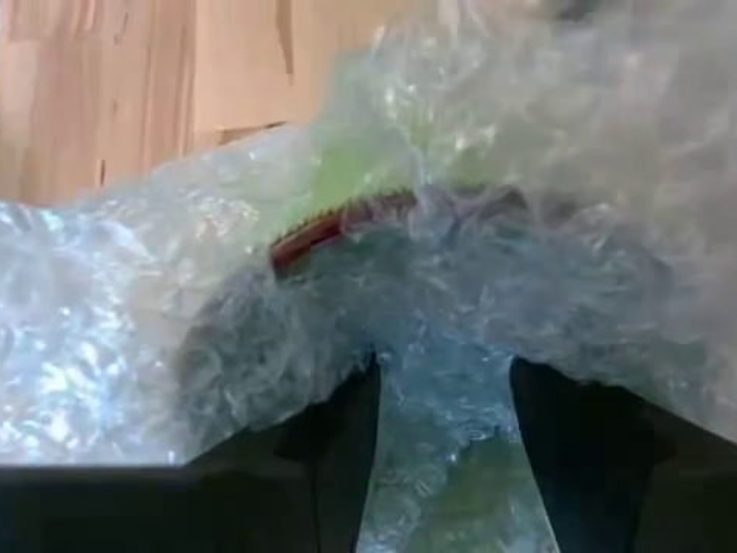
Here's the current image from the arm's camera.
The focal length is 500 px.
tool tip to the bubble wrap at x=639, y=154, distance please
4.7 inches.
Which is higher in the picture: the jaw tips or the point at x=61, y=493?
The jaw tips.
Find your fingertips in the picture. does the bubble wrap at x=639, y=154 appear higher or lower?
Higher.
